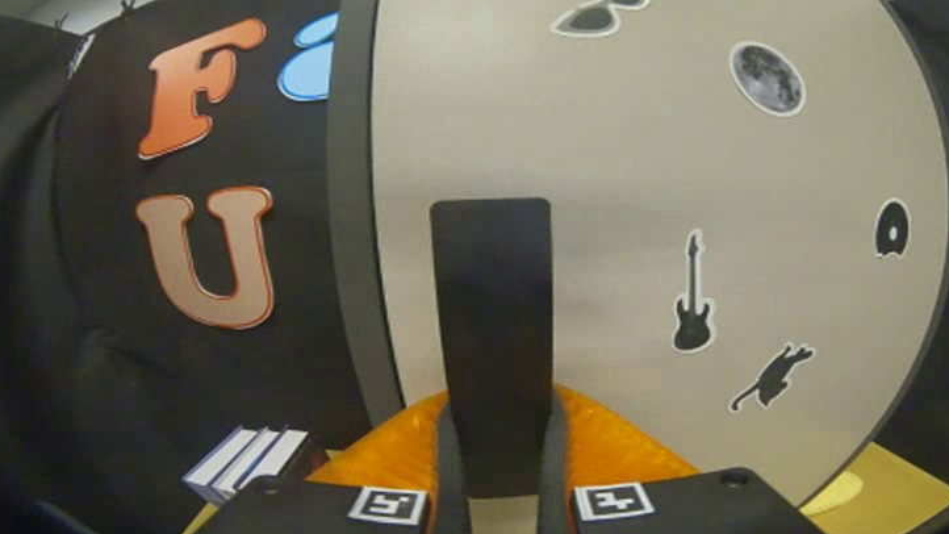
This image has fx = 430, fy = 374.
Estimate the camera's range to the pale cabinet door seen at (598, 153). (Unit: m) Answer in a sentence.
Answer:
The pale cabinet door seen at (598, 153) lies at roughly 0.151 m from the camera.
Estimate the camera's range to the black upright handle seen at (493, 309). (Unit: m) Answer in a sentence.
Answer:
The black upright handle seen at (493, 309) lies at roughly 0.111 m from the camera.
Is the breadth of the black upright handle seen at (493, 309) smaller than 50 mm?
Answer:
Yes.
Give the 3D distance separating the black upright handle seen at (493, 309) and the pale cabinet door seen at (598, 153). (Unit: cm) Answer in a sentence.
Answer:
Measured point to point, the black upright handle seen at (493, 309) and the pale cabinet door seen at (598, 153) are 8.0 cm apart.
